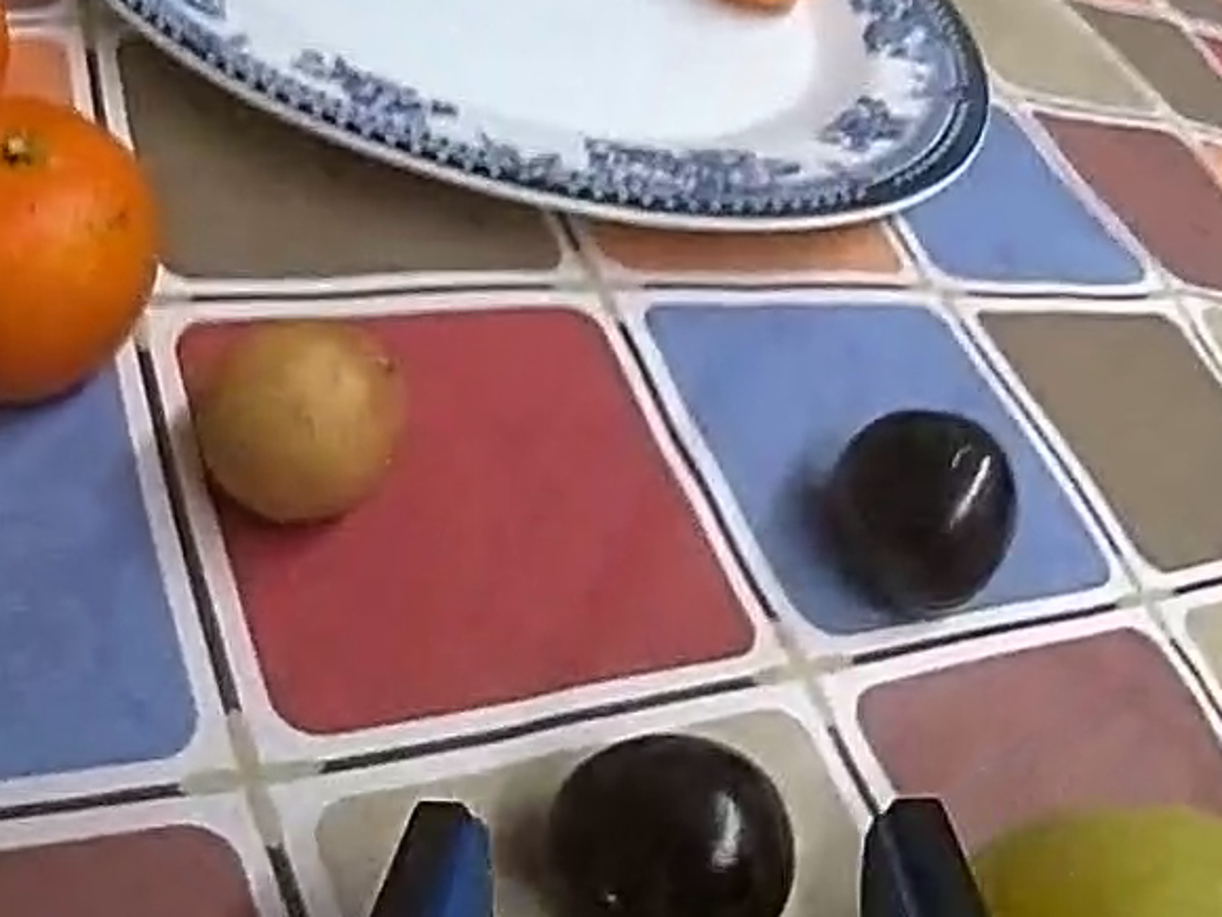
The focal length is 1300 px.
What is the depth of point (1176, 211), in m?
0.325
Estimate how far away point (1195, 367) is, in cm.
27.7
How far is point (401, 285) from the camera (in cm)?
19.8
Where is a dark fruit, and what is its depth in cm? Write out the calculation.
Position in the image: (673, 840)
Edges: (550, 854), (793, 854)
Size in pixels = 793 − 550 = 243 px
Actual size ≈ 2.6 cm
Distance = focal length × actual size / size in pixels = 1300 × 2.6 / 243 = 13.9 cm
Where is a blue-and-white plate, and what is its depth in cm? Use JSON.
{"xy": [508, 22], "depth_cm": 25.4}
